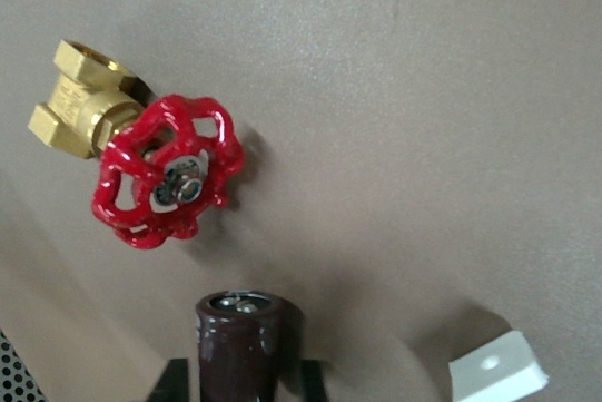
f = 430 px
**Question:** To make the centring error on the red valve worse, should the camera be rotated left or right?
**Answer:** Right

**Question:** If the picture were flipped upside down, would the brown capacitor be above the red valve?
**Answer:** Yes

